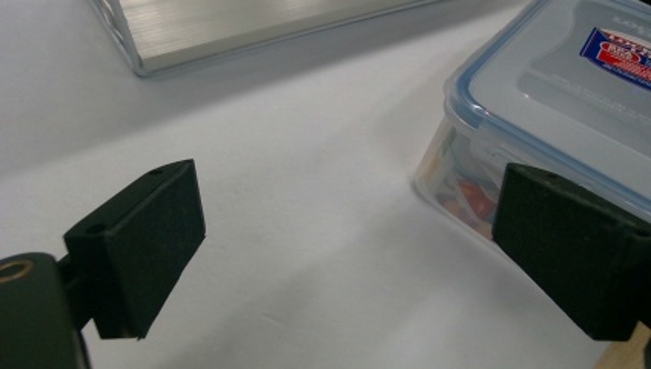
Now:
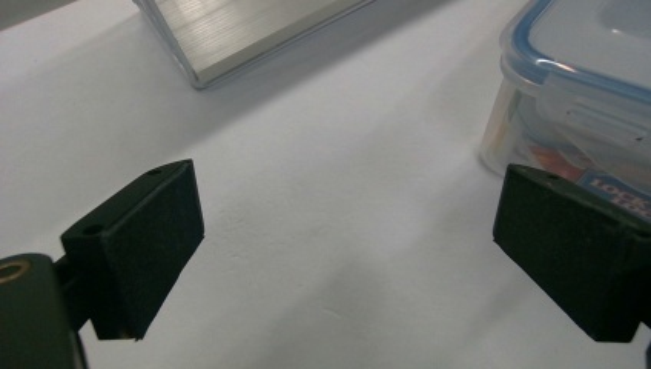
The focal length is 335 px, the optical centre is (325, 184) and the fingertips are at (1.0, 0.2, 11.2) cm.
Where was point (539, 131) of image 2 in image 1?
[467, 167]
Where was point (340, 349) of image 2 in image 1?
[275, 356]
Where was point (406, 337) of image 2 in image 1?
[338, 344]
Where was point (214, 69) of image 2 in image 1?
[162, 59]
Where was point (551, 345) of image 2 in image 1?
[462, 351]
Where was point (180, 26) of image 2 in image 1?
[126, 7]
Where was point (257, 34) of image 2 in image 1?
[213, 34]
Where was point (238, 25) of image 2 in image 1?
[193, 20]
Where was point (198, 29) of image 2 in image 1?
[147, 15]
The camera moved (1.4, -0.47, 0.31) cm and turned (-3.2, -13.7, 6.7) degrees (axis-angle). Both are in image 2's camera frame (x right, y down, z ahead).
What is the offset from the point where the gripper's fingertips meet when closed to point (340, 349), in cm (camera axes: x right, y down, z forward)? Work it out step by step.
In image 1: (275, 356)
Lens distortion: small
Corrected for the turn = (275, 356) rotated by (3.2, 13.7, -6.7) degrees = (374, 333)
Disparity in x = 374 - 340 = 34 px
Pixels from centre = 374 - 325 = 49 px
Depth = (focal length · move right - pixels from centre · move ahead) / disparity = (335 · 1.4 - 49 · 0.31) / 34 = (469 - 15.19) / 34 = 453.81 / 34 = 13.3 cm
Right of the camera = (x - centre x) · depth / focal length = (340 - 325) · 13.3 / 335 = 0.6 cm
Down from the camera = (y - centre y) · depth / focal length = (349 - 184) · 13.3 / 335 = 6.6 cm
Offset = (right, down, depth) - fingertips = (0.6, 6.6, 13.3) - (1.0, 0.2, 11.2) = (-0.4, 6.4, 2.1) cm
Would closing now pinch that exact spot? no
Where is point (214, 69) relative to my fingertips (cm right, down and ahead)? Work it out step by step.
In image 1: (162, 59)
Lens distortion: small
Corrected for the turn = (162, 59) rotated by (3.2, 13.7, -6.7) degrees = (237, 63)
Disparity in x = 237 - 214 = 23 px
Pixels from centre = 237 - 325 = -88 px
Depth = (focal length · move right - pixels from centre · move ahead) / disparity = (335 · 1.4 - (-88) · 0.31) / 23 = (469 - (-27.28)) / 23 = 496.28 / 23 = 21.6 cm
Right of the camera = (x - centre x) · depth / focal length = (214 - 325) · 21.6 / 335 = -7.2 cm
Down from the camera = (y - centre y) · depth / focal length = (69 - 184) · 21.6 / 335 = -7.4 cm
Offset = (right, down, depth) - fingertips = (-7.2, -7.4, 21.6) - (1.0, 0.2, 11.2) = (-8.2, -7.6, 10.4) cm
Would closing now pinch that exact spot? no
